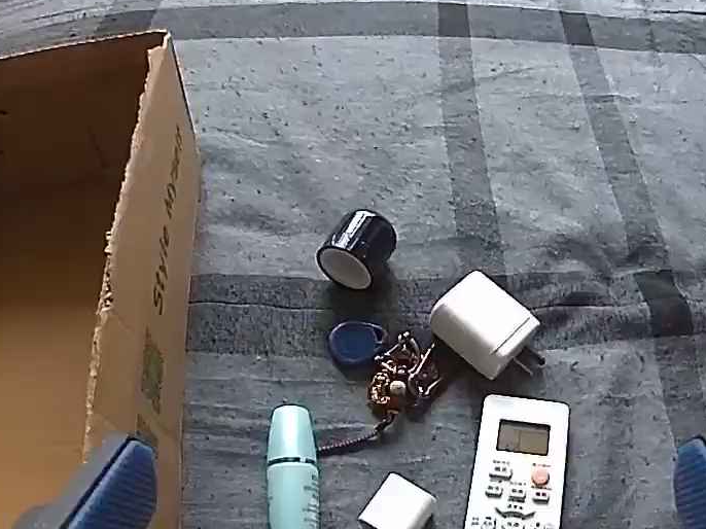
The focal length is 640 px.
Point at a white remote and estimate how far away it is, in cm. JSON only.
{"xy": [512, 520], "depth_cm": 29.0}
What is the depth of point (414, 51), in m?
0.52
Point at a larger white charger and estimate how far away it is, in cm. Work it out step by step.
Position in the image: (484, 326)
Opposite edges: (446, 292), (536, 368)
Apparent span = √((536 - 446)² + (368 - 292)²) = 118 px
Actual span ≈ 6.9 cm
Distance from the camera = focal length × actual span / apparent span = 640 × 6.9 / 118 = 37.4 cm
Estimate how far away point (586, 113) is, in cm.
48.3
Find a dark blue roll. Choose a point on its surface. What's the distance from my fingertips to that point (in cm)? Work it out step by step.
Where the fingertips would meet: at (425, 430), depth ≈ 12.9 cm
Dark blue roll: at (357, 249), depth ≈ 36.1 cm
Forward = object depth - fingertip depth = 36.1 - 12.9 = 23.2 cm
Right of the fingertips ≈ -3.7 cm
Down from the fingertips ≈ -4.0 cm
Total distance = √(forward² + right² + down²) = √(23.2² + (-3.7)² + (-4.0)²) = 23.8 cm
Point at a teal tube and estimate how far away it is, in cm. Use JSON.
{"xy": [293, 489], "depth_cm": 28.8}
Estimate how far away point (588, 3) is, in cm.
58.1
